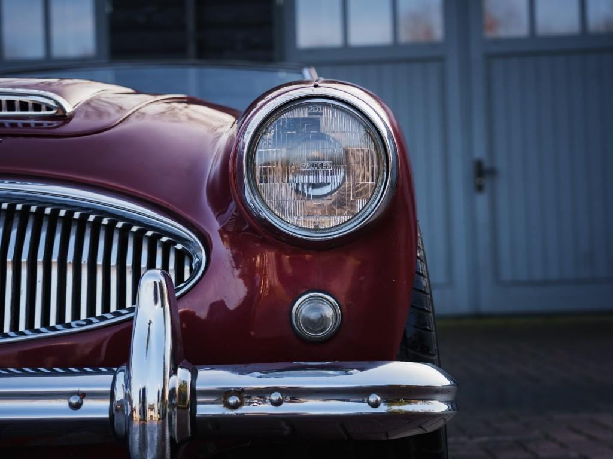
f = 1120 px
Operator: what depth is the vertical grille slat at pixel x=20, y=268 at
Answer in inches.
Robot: About 56.4 inches
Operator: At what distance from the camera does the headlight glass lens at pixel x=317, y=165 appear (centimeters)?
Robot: About 141.4 centimeters
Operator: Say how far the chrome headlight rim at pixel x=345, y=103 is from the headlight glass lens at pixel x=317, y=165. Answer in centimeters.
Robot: About 8.6 centimeters
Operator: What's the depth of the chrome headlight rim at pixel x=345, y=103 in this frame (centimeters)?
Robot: About 142.1 centimeters
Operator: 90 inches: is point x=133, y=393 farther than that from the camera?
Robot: No
